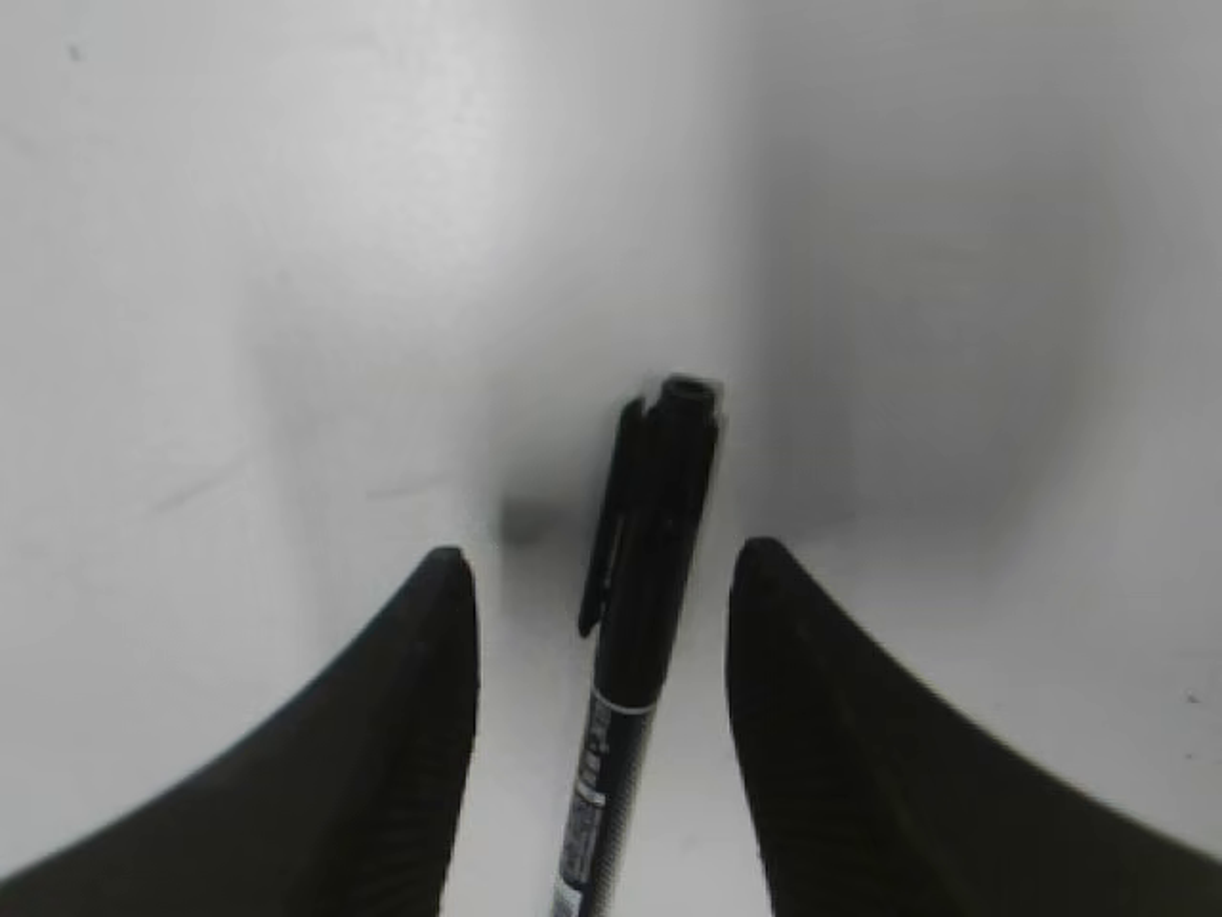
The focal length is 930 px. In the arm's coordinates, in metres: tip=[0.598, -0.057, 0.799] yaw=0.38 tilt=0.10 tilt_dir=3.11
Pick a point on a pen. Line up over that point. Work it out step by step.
Pen: pixel (646, 612)
Spot straight below the gripper: (610, 580)
Offset right in the image ≈ 0.005 m
Offset up in the image ≈ -0.004 m
Image right, in the arm's axes = (cos(yaw), sin(yaw)) = (cos(0.38), sin(0.38)) = (0.929, 0.371)
Image up, in the arm's axes = (-sin(yaw), cos(yaw)) = (-0.371, 0.929)
Move = offset right · image right + offset up · image up = 0.005 · (0.929, 0.371) + (-0.004) · (-0.371, 0.929) = (0.006, -0.002) m
Target = tip + move = (0.598, -0.057) + (0.006, -0.002) = (0.604, -0.059) m
Length of the move = √(0.006² + (-0.002)²) = 0.006 m
Lined up before moving (within 0.02 m)? 0.006 < 0.02, so yes
